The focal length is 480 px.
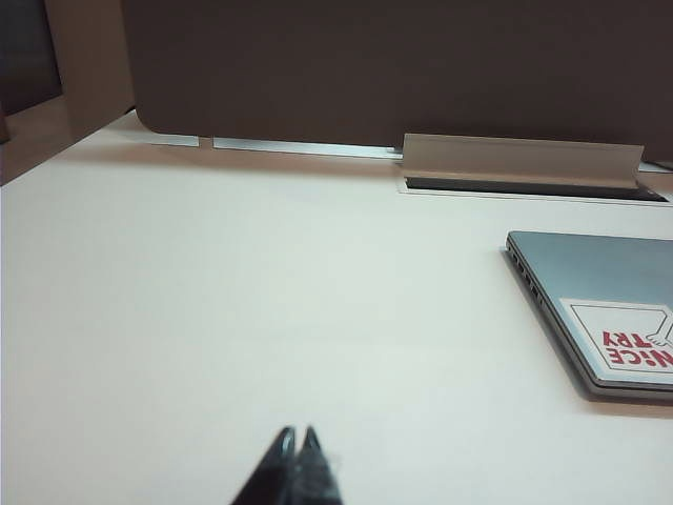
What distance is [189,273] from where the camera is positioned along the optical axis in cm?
44.5

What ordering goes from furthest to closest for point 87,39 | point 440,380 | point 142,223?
1. point 87,39
2. point 142,223
3. point 440,380

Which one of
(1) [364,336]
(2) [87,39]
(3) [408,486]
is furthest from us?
(2) [87,39]

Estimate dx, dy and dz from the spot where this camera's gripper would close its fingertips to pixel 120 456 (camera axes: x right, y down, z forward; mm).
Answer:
(-118, 77, 177)

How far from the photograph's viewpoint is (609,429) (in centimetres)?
30.7

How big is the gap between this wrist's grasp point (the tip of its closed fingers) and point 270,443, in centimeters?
20.7

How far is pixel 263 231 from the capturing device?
527 mm

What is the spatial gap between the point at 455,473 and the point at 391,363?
9.4 centimetres

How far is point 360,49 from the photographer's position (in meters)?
0.686

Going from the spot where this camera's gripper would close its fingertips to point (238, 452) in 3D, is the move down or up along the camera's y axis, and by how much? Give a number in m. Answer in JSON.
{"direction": "down", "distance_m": 0.077}

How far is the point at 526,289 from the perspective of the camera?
45.1cm

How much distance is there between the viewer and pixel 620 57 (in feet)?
2.249

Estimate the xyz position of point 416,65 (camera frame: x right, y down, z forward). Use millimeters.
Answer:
(104, -273, 696)

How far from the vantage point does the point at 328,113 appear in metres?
0.737

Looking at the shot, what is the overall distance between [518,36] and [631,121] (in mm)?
230

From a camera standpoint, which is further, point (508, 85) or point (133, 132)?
point (133, 132)

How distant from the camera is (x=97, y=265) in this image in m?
0.448

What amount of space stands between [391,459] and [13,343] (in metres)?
0.283

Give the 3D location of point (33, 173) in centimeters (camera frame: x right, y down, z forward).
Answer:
(-42.0, -10.9, 64.5)

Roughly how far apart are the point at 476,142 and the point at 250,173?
0.343 m

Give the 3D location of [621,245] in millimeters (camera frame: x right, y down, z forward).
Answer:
(286, -8, 497)

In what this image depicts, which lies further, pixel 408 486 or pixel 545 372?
pixel 545 372

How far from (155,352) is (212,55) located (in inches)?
19.85

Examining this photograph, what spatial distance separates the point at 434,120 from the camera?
0.739 meters

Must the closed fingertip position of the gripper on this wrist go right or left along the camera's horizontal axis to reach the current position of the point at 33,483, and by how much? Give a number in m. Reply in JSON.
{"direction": "left", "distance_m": 0.157}

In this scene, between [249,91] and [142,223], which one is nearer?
[142,223]

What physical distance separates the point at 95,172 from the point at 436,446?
1.946 feet
